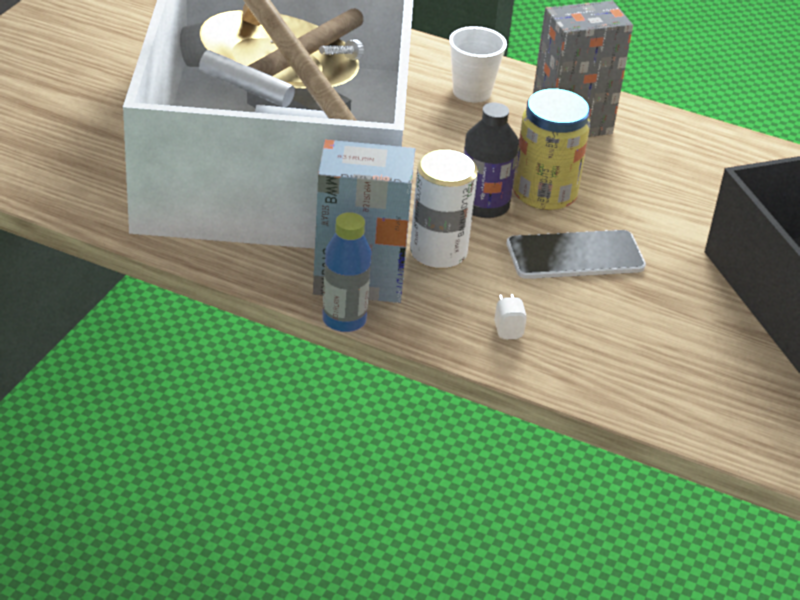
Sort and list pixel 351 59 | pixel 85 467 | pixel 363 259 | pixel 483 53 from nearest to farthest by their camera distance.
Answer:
pixel 363 259, pixel 351 59, pixel 483 53, pixel 85 467

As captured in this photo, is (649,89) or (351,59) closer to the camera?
(351,59)

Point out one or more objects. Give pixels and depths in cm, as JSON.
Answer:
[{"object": "cup", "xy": [475, 62], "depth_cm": 202.8}, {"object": "box", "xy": [372, 197], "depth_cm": 166.5}]

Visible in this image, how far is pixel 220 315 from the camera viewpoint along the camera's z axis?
8.842 feet

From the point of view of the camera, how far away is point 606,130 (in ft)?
6.675

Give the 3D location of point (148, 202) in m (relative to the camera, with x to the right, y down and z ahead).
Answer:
(-0.281, -0.109, 1.786)

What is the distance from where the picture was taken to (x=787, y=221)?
6.130 ft

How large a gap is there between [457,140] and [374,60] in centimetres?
18.7

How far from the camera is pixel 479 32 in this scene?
6.815ft

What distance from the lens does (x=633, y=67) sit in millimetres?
3411

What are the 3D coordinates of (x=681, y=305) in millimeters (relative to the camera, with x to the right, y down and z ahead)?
(314, 6, 1785)

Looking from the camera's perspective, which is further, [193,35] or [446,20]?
[446,20]

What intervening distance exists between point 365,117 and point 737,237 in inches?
20.12

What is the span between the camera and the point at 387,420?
2528mm

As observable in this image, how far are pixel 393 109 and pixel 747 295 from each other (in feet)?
1.741

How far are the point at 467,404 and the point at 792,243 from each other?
0.961 meters

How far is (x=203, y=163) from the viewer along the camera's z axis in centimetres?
174.9

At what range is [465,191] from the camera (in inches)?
68.49
